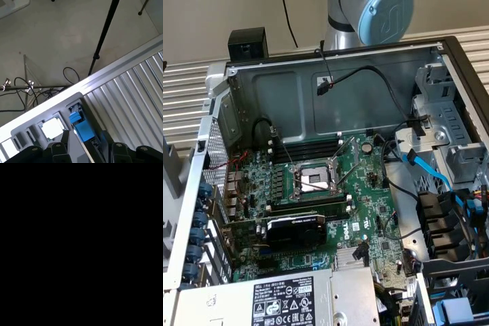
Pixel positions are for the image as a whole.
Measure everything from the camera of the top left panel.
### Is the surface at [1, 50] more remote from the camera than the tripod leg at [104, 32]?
Yes.

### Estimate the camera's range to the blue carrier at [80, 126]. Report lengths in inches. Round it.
The blue carrier at [80, 126] sits about 7 in away.

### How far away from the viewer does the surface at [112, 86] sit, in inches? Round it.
It's about 14 in away.

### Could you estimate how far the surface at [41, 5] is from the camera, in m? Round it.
1.19 m or so.

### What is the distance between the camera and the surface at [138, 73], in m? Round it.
Estimated at 0.36 m.

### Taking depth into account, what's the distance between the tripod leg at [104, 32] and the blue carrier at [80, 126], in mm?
I get 456 mm.

